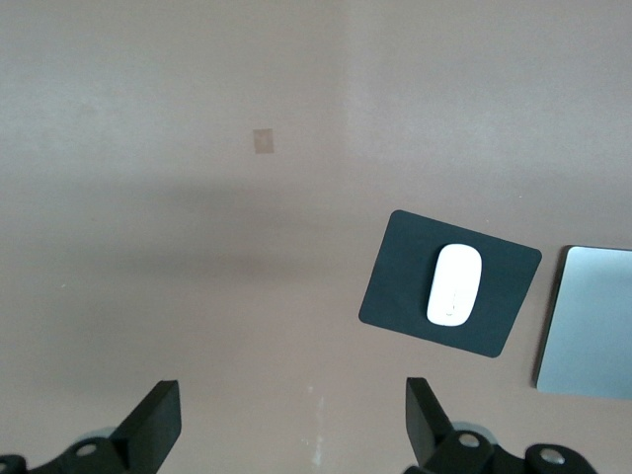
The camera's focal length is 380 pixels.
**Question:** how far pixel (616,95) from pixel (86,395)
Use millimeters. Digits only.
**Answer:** 817

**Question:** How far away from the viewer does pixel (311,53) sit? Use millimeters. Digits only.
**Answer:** 453

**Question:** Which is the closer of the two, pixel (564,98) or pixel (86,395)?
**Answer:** pixel (564,98)

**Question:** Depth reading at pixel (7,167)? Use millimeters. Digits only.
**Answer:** 495

